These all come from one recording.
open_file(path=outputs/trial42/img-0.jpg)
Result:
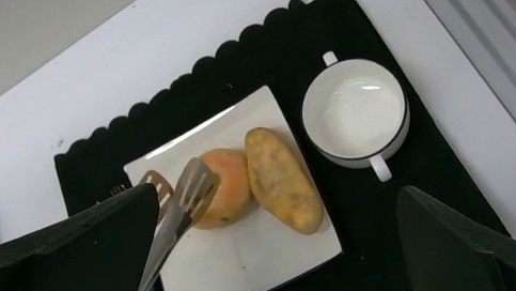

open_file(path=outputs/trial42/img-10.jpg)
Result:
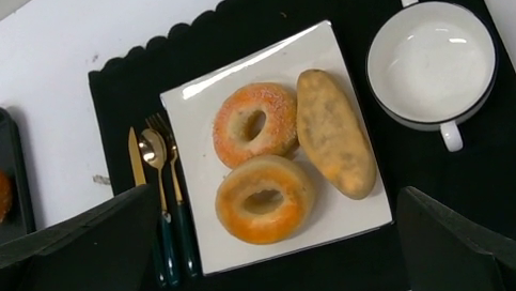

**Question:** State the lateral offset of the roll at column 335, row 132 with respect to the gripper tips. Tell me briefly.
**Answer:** Just about 0.044 metres right.

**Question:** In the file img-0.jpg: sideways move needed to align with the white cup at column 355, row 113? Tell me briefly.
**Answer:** 0.073 metres right or so.

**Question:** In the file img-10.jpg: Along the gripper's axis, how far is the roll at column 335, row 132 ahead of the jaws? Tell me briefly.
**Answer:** About 0.167 metres along the axis.

